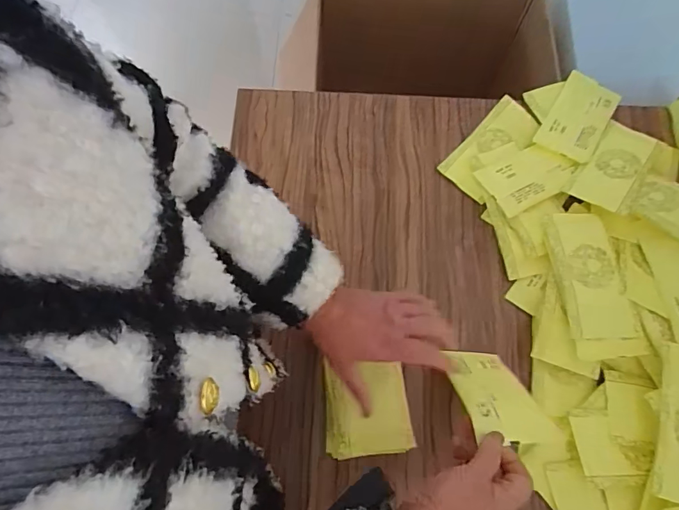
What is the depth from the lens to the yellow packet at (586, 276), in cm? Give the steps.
Edge pixels: (570, 213), (607, 339)
True size across the view ≈ 17.6 cm
Apparent size = √((607 − 570)² + (339 − 213)²) = 131 px
Focal length ≈ 440 px
Distance = focal length × true size ÷ apparent size = 440 × 17.6 ÷ 131 = 59.1 cm
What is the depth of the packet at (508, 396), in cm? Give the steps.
Edge pixels: (445, 352), (561, 439)
True size across the view ≈ 16.5 cm
Apparent size = √((561 − 445)² + (439 − 352)²) = 145 px
Distance = focal length × true size ÷ apparent size = 440 × 16.5 ÷ 145 = 50.1 cm
